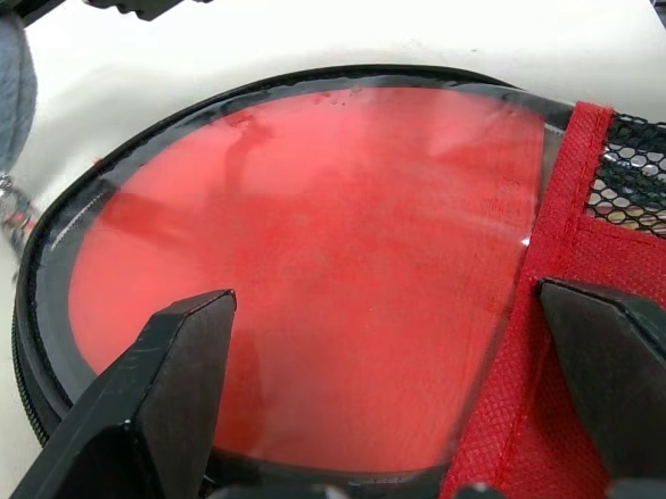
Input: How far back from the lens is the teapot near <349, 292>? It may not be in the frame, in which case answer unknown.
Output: unknown
Input: Kindly provide the distance between pixel <116, 226> and pixel <624, 346>.
Output: 5.8 inches
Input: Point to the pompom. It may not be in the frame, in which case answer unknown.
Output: unknown
Input: Depth of the cased paddle near <318, 271> from the viewer? It may not be in the frame, in which case answer unknown.
Output: 4.9 inches
